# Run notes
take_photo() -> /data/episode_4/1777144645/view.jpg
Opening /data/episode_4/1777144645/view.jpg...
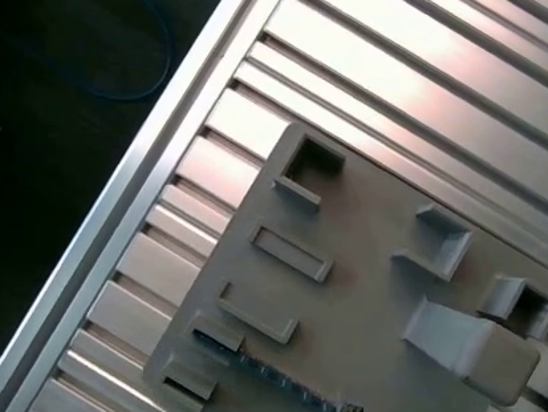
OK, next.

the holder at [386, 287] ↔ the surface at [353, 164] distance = 8.8 cm
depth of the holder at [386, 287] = 35.6 cm
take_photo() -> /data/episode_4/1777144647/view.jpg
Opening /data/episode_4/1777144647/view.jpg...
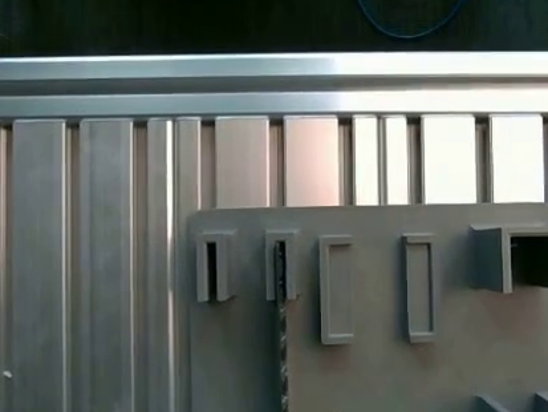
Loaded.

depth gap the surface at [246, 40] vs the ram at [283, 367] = 84.6 cm
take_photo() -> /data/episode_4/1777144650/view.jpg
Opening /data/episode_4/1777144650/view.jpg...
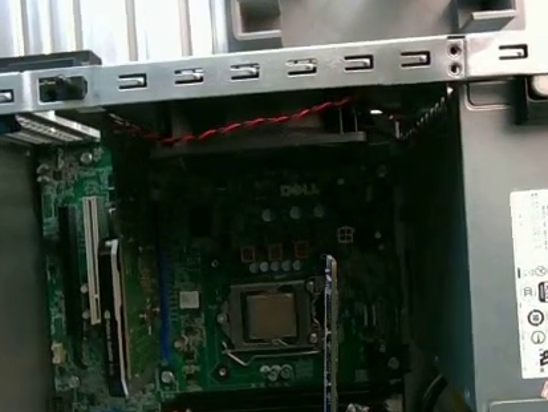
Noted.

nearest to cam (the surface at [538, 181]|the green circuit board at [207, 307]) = the surface at [538, 181]
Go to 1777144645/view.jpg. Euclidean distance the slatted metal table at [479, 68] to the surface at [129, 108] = 100.2 cm
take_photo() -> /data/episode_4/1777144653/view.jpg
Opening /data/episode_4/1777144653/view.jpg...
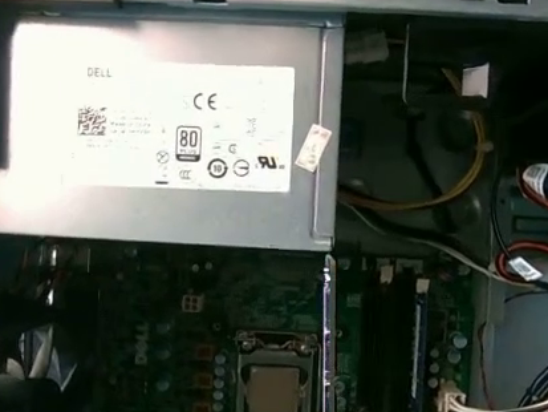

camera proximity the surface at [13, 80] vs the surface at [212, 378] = the surface at [13, 80]
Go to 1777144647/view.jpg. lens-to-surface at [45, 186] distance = 31.2 cm
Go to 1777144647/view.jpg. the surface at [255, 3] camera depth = 113.7 cm
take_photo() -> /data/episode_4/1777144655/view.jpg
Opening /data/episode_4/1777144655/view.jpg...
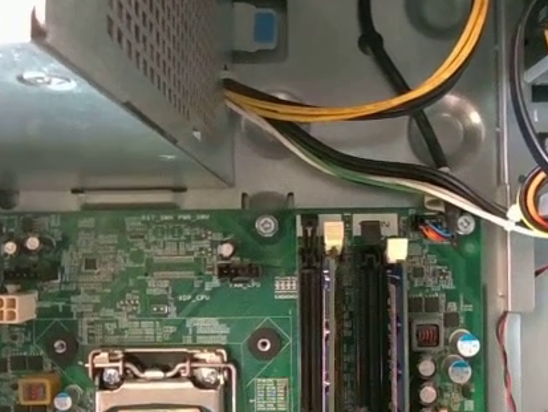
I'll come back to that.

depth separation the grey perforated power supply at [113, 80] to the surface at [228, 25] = 12.0 cm
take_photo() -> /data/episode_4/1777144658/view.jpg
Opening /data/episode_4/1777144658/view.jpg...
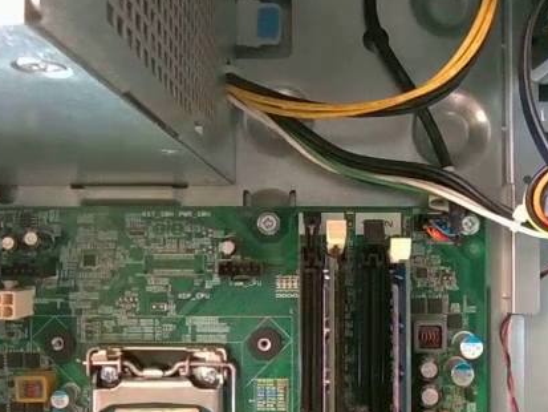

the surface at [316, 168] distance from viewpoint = 19.9 cm
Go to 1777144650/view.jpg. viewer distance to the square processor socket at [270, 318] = 35.3 cm
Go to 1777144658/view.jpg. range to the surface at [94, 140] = 11.2 cm
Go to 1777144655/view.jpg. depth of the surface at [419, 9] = 20.6 cm
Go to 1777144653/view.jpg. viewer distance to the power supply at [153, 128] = 18.4 cm
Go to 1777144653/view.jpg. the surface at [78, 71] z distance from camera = 18.6 cm
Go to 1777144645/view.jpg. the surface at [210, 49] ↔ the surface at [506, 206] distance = 23.8 cm
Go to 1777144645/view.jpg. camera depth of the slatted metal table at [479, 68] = 37.4 cm
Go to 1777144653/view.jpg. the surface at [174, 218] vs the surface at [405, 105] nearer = the surface at [174, 218]
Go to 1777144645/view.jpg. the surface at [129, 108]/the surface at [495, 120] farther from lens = the surface at [129, 108]
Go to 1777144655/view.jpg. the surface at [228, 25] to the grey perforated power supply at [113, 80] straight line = 13.0 cm
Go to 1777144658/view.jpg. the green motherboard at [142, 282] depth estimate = 19.1 cm
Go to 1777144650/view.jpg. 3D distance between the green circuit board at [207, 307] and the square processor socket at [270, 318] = 4.4 cm
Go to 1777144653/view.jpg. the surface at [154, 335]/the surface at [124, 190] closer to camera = the surface at [124, 190]
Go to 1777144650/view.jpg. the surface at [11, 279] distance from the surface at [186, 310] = 11.2 cm
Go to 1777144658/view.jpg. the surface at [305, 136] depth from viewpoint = 18.3 cm
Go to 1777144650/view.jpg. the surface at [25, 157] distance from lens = 36.8 cm
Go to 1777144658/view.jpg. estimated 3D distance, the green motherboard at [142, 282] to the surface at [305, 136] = 7.8 cm
